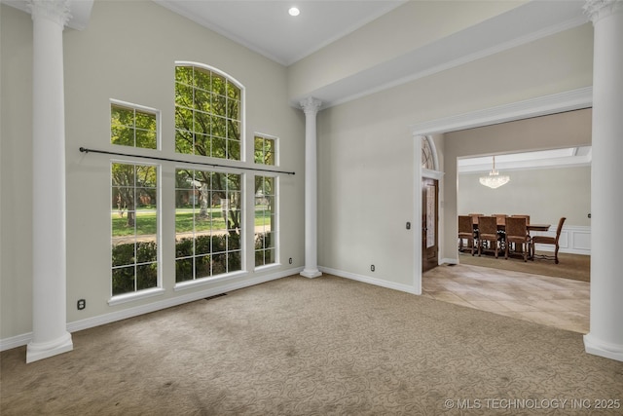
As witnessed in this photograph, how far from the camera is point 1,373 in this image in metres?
2.22

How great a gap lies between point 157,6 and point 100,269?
343cm

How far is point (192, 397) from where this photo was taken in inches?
77.4

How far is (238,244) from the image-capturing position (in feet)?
15.1

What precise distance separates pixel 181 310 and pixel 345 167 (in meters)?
3.58

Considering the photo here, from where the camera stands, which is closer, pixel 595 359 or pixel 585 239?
pixel 595 359

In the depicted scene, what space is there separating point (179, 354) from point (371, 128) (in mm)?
4258

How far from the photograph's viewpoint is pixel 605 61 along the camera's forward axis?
7.97 feet

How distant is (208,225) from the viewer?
420 centimetres

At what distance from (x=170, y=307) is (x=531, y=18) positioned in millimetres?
5494

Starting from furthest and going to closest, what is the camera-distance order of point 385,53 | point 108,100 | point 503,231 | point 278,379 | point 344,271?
point 503,231 → point 344,271 → point 385,53 → point 108,100 → point 278,379

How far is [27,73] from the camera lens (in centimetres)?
271

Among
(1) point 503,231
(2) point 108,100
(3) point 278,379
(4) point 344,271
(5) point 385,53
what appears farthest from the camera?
(1) point 503,231

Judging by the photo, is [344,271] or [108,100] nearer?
[108,100]

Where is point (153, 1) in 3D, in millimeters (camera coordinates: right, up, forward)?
(-2074, 2706, 3537)

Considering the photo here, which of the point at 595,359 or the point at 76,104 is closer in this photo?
the point at 595,359

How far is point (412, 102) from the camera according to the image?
4270 mm

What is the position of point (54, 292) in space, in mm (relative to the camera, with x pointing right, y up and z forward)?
(-2431, -800, 2547)

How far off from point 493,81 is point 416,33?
46.4 inches

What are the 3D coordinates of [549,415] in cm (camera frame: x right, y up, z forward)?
(157, -137, 178)

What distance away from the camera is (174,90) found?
375 centimetres

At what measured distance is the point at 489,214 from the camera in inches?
392

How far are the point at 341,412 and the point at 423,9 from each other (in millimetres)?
4316
